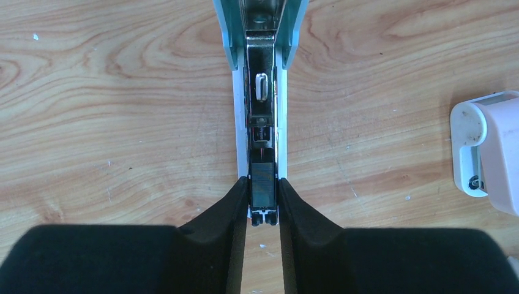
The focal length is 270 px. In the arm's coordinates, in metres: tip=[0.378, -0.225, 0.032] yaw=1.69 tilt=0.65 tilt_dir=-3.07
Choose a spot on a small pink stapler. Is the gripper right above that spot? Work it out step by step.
Small pink stapler: at (483, 116)
Going straight down, the gripper lands at: (262, 182)
Error right in the picture ≈ 0.115 m
Error up in the picture ≈ 0.039 m
Picture right, in the arm's axes = (cos(yaw), sin(yaw)) = (cos(1.69), sin(1.69)) = (-0.119, 0.993)
Picture up, in the arm's axes = (-sin(yaw), cos(yaw)) = (-0.993, -0.119)
Move = error right · picture right + error up · picture up = 0.115 · (-0.119, 0.993) + 0.039 · (-0.993, -0.119) = (-0.052, 0.110) m
Goal = tip + move = (0.378, -0.225) + (-0.052, 0.110) = (0.326, -0.115) m
Distance to move = √((-0.052)² + 0.110²) = 0.122 m
Lined up (within 0.02 m)? 0.122 ≥ 0.02, so no
